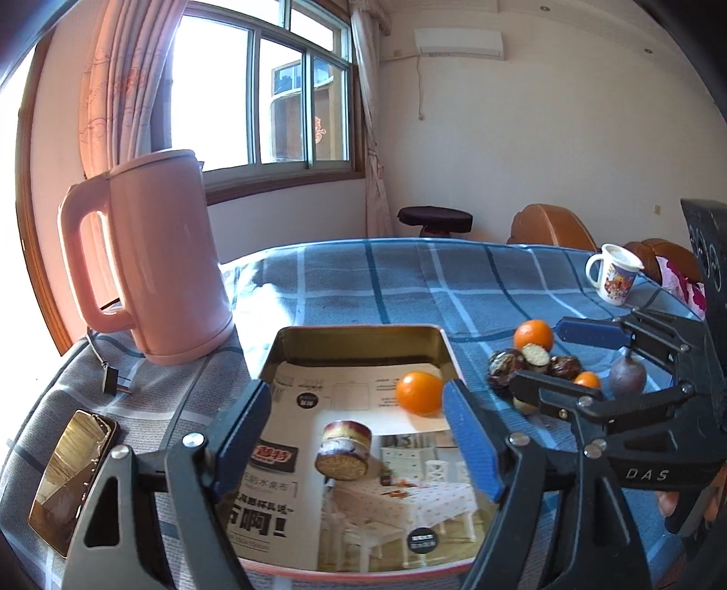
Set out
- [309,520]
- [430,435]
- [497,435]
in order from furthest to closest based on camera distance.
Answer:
[430,435], [309,520], [497,435]

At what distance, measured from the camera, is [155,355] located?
0.257 metres

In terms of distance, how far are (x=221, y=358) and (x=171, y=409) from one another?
8.2 cm

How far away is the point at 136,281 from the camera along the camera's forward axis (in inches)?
8.76

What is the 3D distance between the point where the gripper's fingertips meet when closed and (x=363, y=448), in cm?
5.6

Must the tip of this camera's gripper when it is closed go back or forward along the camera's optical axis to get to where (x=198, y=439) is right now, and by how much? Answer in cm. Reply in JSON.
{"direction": "back", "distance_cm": 5.8}

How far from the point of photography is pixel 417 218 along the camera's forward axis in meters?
1.970

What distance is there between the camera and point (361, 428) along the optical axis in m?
0.167

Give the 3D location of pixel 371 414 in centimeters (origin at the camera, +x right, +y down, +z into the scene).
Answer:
(1.3, 8.4, 21.4)

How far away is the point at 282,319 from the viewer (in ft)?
1.101

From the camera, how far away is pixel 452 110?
1890 millimetres

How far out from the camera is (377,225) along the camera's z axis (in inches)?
95.22

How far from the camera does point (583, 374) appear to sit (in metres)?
0.192

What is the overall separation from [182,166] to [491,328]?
398mm

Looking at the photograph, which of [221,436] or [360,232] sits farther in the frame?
[360,232]

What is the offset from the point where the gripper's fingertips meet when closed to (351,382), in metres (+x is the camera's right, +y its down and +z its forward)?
(-0.004, 0.031, 0.117)

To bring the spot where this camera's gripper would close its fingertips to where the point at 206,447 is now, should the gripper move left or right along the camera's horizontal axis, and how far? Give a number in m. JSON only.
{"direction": "left", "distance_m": 0.047}

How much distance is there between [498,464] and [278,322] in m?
0.300

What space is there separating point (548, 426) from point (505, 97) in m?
2.679

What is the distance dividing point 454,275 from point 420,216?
5.598ft

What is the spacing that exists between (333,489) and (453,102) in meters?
2.743

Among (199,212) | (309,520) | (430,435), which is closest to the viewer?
(309,520)

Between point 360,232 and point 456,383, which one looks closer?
point 456,383

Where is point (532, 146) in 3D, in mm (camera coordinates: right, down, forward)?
(1539, -1428, 1740)

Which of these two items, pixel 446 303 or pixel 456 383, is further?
pixel 446 303

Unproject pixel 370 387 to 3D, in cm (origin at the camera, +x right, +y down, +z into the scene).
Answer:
(1.4, 6.9, 24.2)

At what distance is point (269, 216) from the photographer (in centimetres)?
135.4
